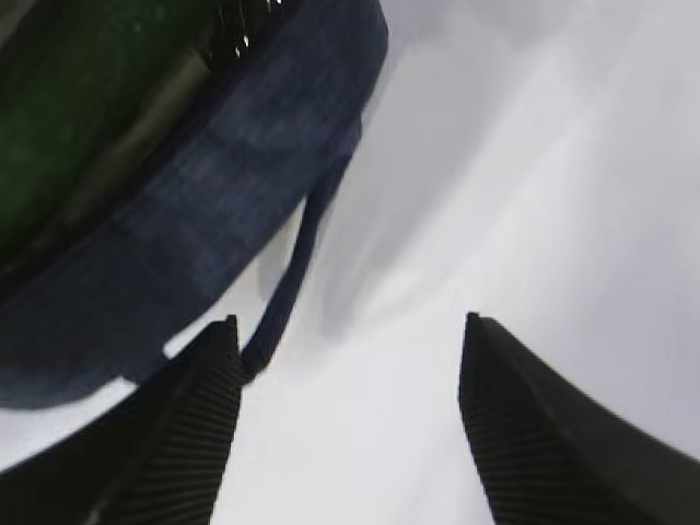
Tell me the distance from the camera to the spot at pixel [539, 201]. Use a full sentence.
The camera sees the spot at pixel [539, 201] at a depth of 283 mm.
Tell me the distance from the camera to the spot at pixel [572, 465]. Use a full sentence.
The camera sees the spot at pixel [572, 465] at a depth of 67 mm.
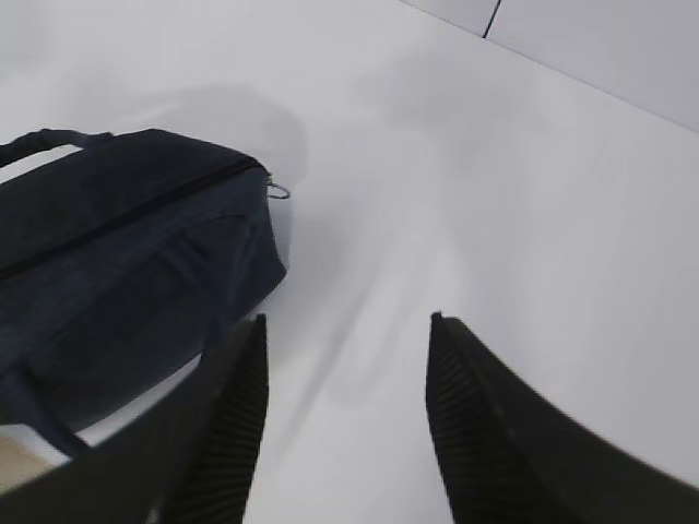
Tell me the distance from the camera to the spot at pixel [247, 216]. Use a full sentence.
The camera sees the spot at pixel [247, 216] at a depth of 368 mm.
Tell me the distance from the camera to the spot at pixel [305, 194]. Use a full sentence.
The camera sees the spot at pixel [305, 194] at a depth of 528 mm.
